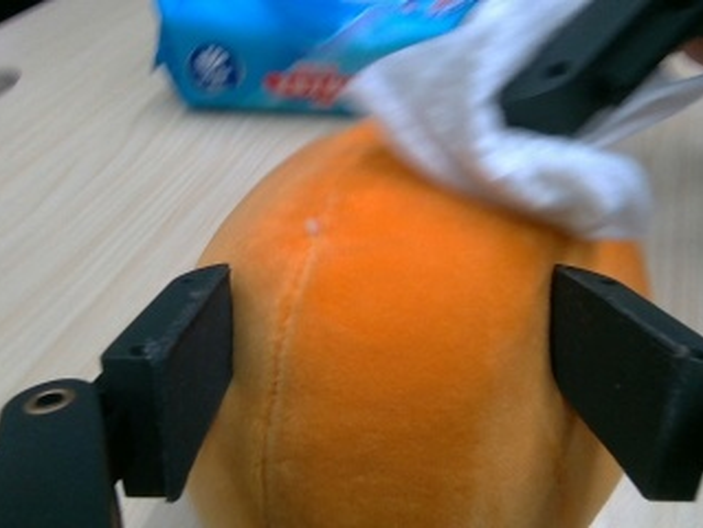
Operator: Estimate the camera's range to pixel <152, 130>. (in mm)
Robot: 299 mm.
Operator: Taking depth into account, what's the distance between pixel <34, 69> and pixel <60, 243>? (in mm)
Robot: 215 mm.
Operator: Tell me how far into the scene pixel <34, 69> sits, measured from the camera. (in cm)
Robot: 36.6 cm.
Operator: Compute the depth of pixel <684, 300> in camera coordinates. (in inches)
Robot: 7.7 in.
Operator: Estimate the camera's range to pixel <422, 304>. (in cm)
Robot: 7.8 cm.
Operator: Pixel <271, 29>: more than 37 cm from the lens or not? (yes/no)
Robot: No.
